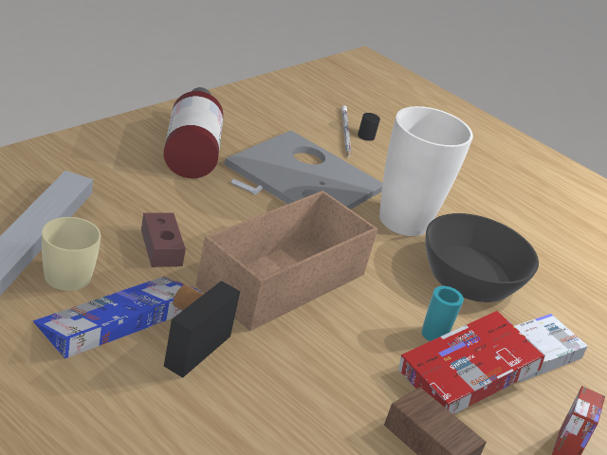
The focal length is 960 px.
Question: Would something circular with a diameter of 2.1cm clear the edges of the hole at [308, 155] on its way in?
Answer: yes

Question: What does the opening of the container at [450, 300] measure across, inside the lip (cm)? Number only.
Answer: 2.2

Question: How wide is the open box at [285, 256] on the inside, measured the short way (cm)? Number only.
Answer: 7.7

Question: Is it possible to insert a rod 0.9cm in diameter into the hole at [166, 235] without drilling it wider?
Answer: yes

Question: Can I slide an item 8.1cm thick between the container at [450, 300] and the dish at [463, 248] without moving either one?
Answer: no

